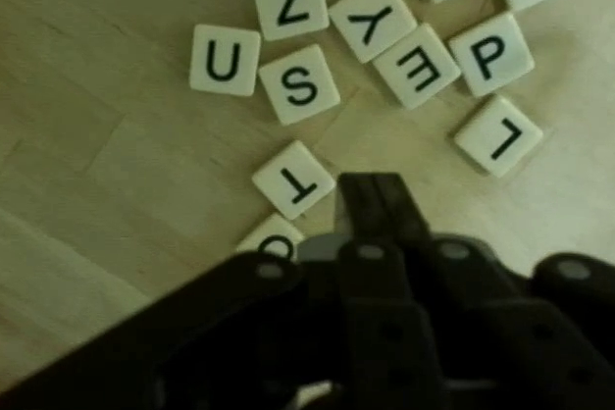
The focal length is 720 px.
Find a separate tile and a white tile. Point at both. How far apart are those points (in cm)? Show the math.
Separate tile: at (498, 136), depth ≈ 21.0 cm
White tile: at (372, 17), depth ≈ 19.9 cm
Offset across the image ≈ 5.1 cm
Depth offset = 21.0 - 19.9 = 1.1 cm
Distance = sqrt(offset across the image^2 + depth offset^2) = sqrt(5.1^2 + 1.1^2) = 5.2 cm
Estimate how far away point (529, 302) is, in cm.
10.5
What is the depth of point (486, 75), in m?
0.205
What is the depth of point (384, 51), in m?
0.202
